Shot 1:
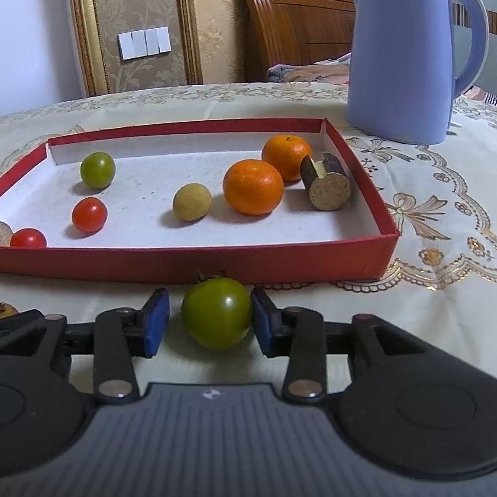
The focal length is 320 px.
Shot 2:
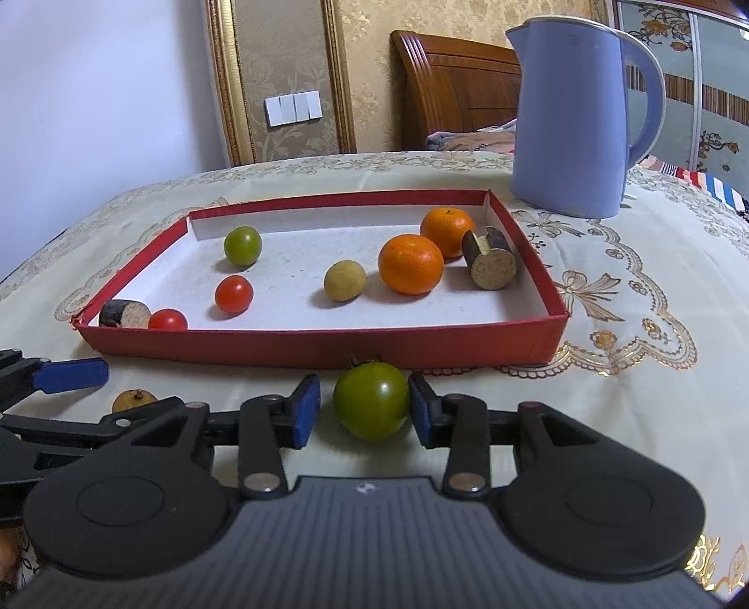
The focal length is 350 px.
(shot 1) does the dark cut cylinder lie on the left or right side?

Right

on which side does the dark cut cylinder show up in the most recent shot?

Right

